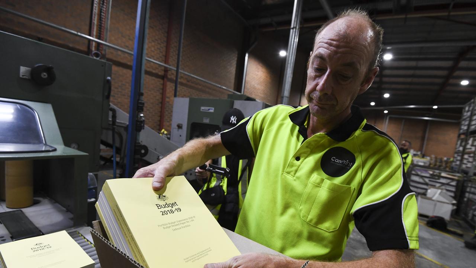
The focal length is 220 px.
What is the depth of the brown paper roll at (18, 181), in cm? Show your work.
Endpoints: (18, 160), (19, 208)
Actual size ≈ 24.9 cm
Apparent size = √((19 − 18)² + (208 − 160)²) = 48 px
Distance from the camera = focal length × actual size / apparent size = 220 × 24.9 / 48 = 114.1 cm
